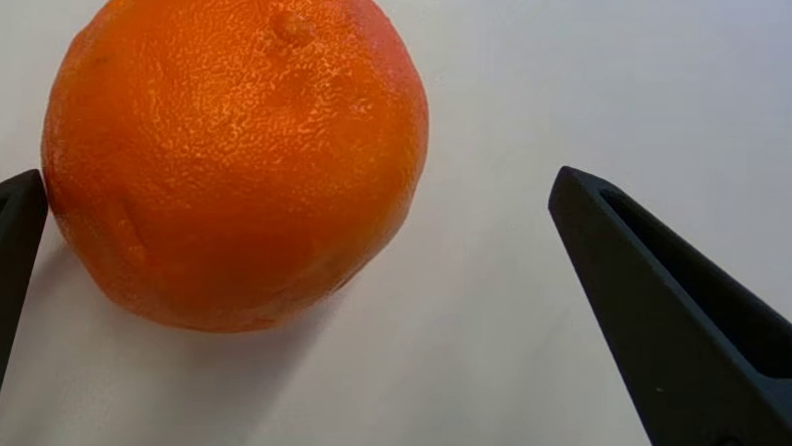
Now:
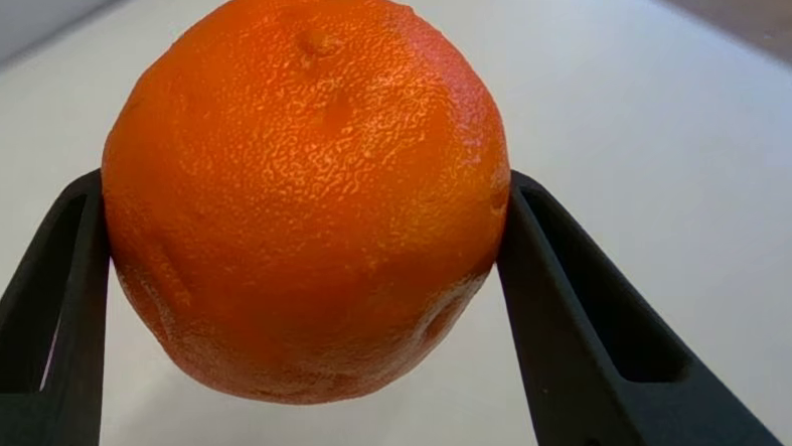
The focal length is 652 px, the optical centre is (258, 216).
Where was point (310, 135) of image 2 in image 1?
moved
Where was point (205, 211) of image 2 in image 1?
moved
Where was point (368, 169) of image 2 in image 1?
moved
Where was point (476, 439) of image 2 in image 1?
[510, 237]
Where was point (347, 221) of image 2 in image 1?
moved
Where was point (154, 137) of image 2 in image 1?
on the gripper
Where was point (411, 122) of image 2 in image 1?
moved
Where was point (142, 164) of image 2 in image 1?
on the gripper
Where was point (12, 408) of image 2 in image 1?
on the gripper
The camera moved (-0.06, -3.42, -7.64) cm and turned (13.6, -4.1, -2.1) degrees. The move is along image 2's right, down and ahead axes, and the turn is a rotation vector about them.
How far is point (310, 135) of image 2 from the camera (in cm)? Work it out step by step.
Match in image 1: it moved, so can't triangulate
Estimated depth ≈ 8.8 cm
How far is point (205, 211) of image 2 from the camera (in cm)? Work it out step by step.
Match in image 1: it moved, so can't triangulate
Estimated depth ≈ 9.0 cm
